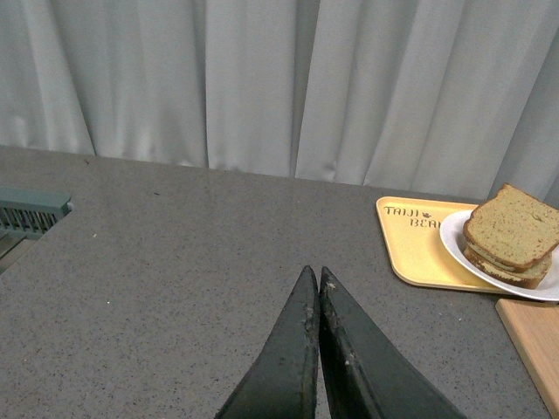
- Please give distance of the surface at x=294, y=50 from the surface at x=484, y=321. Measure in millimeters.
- ~503mm.
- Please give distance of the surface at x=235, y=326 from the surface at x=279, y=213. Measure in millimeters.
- ~257mm.
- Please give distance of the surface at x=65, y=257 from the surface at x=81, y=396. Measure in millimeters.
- ~228mm.
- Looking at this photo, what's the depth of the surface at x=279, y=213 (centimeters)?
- ~62.3cm.
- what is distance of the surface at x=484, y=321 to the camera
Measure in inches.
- ~17.5in.
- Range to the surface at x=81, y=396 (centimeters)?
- ~33.2cm.
